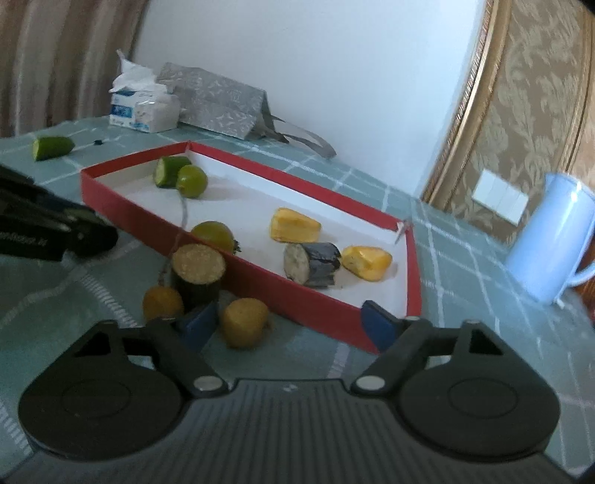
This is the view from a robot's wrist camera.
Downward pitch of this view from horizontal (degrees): 30
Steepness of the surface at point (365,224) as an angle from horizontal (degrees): 63
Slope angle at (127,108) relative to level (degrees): 86
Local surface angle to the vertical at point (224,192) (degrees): 89
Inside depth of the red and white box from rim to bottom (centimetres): 3
